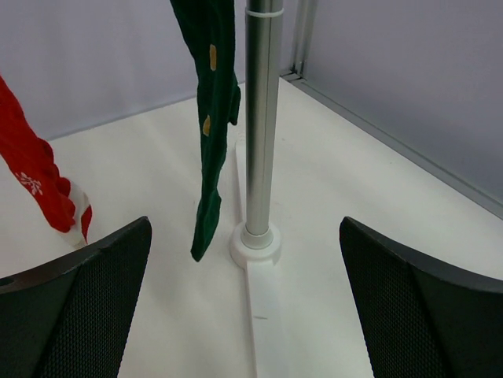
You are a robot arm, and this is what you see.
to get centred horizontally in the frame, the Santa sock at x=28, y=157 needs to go right.
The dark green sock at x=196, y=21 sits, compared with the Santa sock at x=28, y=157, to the right in the photo.
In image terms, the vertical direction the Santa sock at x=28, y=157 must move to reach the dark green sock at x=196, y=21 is up.
